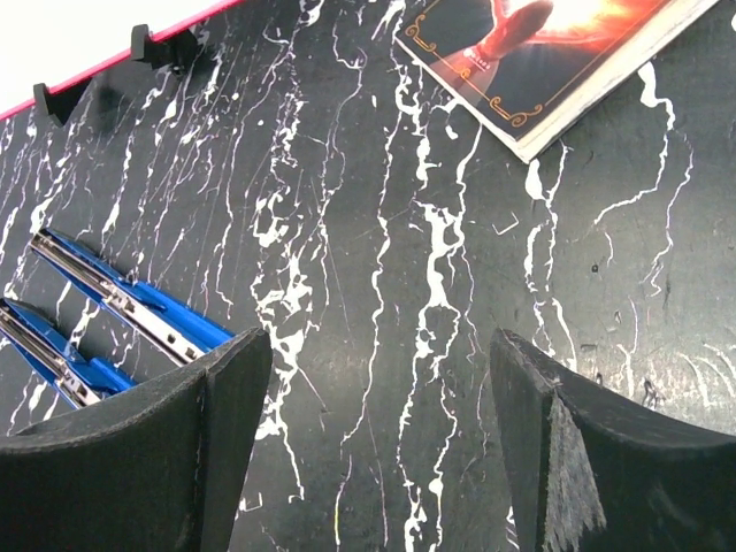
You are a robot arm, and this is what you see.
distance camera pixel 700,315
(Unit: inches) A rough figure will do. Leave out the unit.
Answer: 8
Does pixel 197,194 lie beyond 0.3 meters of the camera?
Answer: Yes
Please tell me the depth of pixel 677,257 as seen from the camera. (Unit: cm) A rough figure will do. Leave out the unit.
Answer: 22
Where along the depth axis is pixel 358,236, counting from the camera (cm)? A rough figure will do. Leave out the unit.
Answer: 31
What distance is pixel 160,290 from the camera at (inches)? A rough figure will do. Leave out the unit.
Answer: 15
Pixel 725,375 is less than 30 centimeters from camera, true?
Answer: Yes
